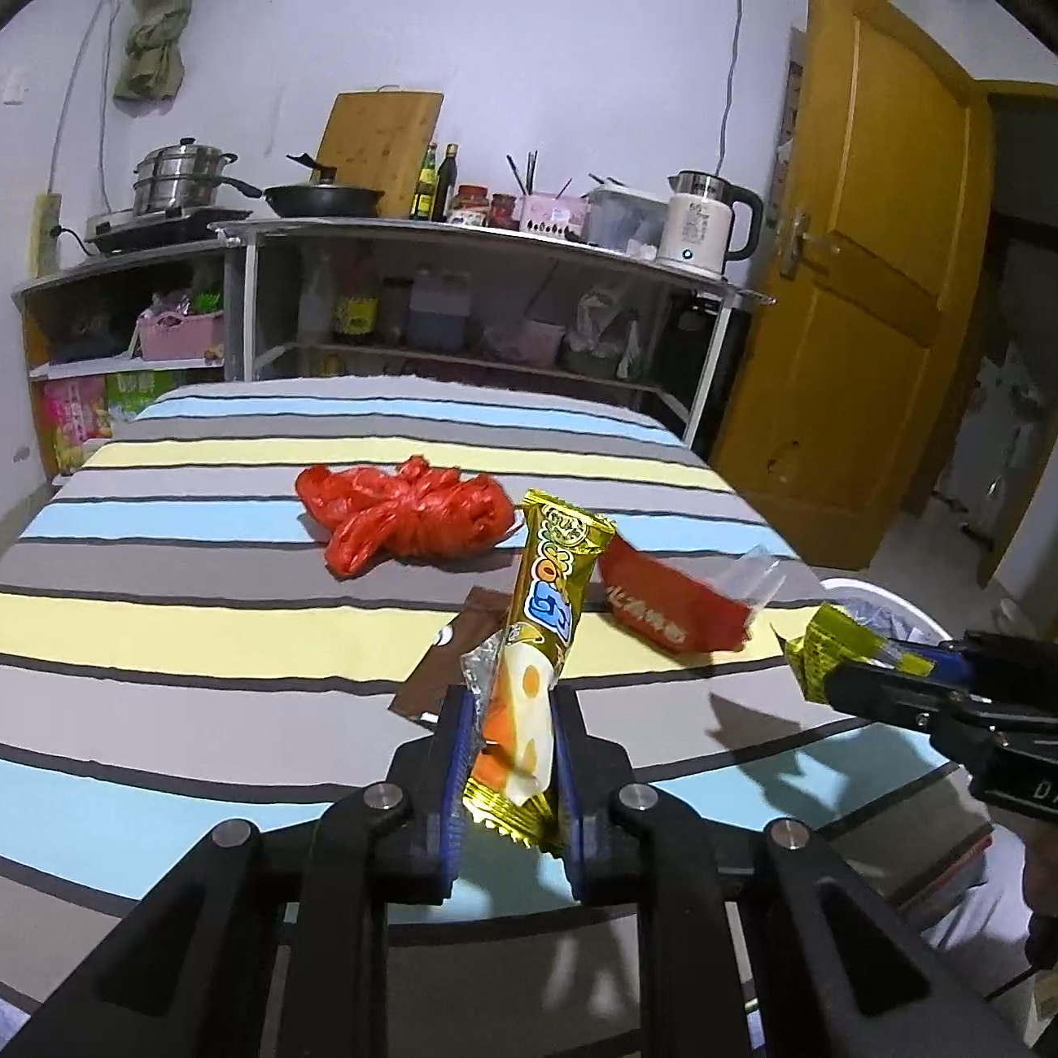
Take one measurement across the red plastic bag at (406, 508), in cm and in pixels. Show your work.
Actual size ≈ 4.9 cm
Edge pixels: (399, 466), (414, 556)
Size in the image = sqrt((414 - 399)^2 + (556 - 466)^2) = 91 px
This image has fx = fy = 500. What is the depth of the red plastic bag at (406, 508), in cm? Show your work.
Depth = focal length * actual size / size in the image = 500 * 4.9 / 91 = 26.9 cm
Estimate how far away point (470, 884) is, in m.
0.136
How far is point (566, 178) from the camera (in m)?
1.043
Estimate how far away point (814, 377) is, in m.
1.046
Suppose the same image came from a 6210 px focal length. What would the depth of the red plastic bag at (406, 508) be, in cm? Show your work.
Depth = focal length * actual size / size in the image = 6210 * 4.9 / 91 = 334.4 cm
